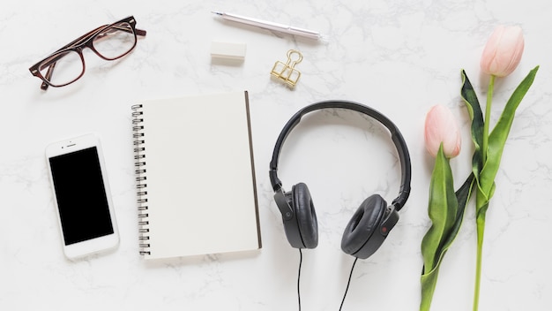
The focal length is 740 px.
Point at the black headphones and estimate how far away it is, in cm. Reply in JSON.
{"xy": [366, 214], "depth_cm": 82.0}
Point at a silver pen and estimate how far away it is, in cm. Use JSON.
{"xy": [270, 26], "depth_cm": 90.1}
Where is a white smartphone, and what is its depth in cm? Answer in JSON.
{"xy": [82, 196], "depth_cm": 91.5}
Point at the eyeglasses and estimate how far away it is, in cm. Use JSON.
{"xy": [93, 41], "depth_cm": 91.3}
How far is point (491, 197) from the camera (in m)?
0.90
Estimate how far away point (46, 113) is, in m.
0.93
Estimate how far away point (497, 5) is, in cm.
90.3
